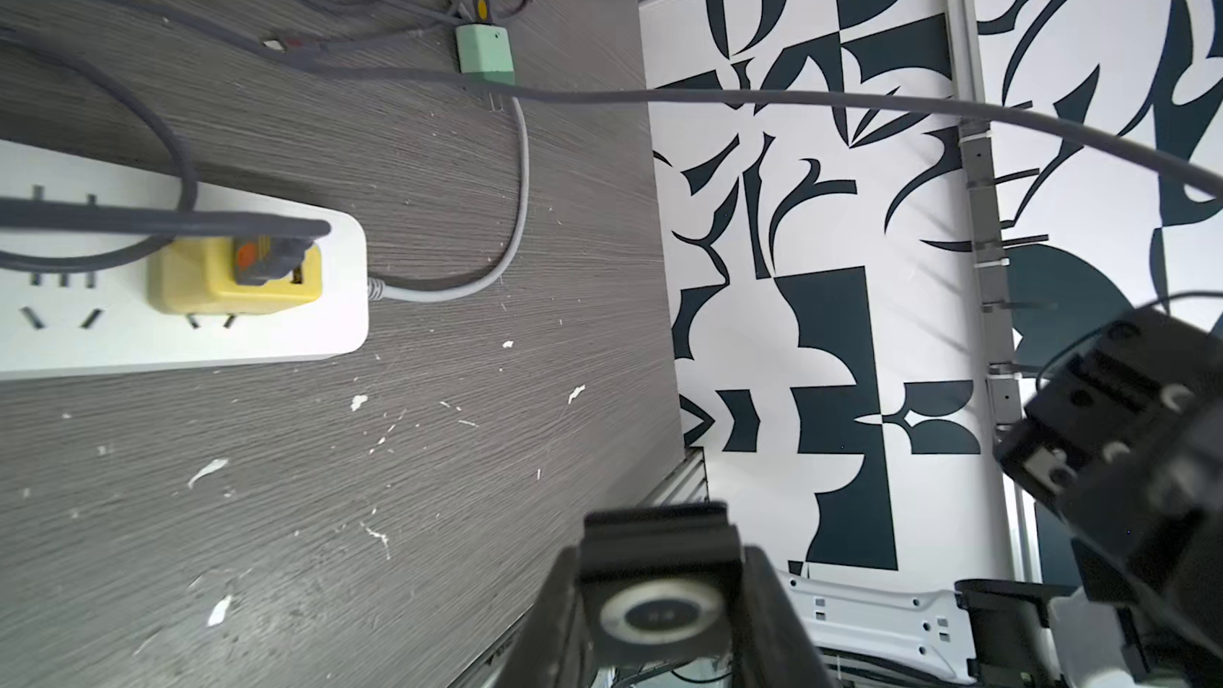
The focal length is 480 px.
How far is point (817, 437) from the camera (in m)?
0.760
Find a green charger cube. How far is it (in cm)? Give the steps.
Location: (483, 42)
Edges: (458, 57), (510, 51)
Size in pixels = sqrt((510 - 458)^2 + (57 - 51)^2) = 52 px
True size ≈ 4.2 cm
Depth = focal length * true size / size in pixels = 480 * 4.2 / 52 = 38.8 cm
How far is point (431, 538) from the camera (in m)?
0.330
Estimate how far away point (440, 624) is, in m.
0.329
